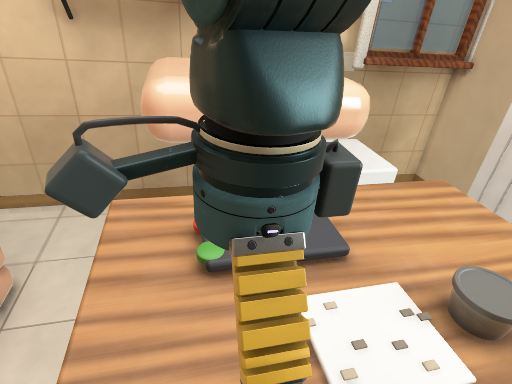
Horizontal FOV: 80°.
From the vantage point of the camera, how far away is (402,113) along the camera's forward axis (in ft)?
7.527

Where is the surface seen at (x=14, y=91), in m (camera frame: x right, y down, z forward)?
(-1.298, -0.540, 1.651)

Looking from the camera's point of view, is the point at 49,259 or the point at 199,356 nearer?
the point at 199,356

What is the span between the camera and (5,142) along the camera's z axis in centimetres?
176.7

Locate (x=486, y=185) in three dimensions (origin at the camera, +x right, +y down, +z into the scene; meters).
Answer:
(1.171, -0.033, 1.561)

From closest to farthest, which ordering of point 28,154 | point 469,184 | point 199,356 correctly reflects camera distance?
point 199,356 < point 28,154 < point 469,184

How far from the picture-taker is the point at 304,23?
0.117 m

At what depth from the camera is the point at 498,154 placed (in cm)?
149.6

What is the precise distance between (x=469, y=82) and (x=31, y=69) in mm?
2682

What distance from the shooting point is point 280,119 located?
0.118 m

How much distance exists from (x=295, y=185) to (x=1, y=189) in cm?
236.4

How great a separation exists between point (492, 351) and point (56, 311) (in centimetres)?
154.8

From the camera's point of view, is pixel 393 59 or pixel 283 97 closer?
pixel 283 97

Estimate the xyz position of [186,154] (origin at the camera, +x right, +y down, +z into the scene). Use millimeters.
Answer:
(-33, -18, 144)

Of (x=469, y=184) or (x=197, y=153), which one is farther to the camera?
(x=469, y=184)

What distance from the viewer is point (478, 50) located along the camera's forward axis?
2.017 m

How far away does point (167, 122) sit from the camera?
5.41 inches

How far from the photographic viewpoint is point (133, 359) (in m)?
0.348

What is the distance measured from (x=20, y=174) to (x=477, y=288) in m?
2.283

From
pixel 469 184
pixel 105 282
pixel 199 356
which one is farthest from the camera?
pixel 469 184

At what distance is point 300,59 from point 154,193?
84.73 inches

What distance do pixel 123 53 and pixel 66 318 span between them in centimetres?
135.3

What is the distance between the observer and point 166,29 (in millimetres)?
1669
